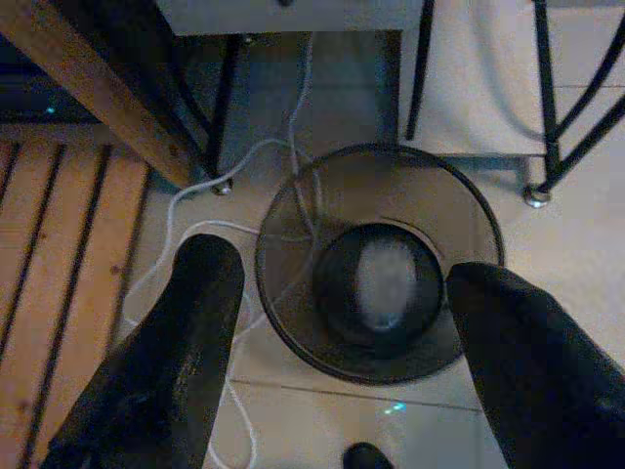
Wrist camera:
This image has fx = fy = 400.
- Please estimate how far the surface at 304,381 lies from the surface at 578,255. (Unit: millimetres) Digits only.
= 467
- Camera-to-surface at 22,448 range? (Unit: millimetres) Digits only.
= 573
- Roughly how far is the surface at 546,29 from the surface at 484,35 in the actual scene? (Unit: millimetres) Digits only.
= 93
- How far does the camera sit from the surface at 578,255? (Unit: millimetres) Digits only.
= 605
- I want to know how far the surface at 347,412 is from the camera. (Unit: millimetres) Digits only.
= 605
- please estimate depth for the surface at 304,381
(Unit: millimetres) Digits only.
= 626
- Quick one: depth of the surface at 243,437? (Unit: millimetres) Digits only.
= 621
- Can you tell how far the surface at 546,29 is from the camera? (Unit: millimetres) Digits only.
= 624
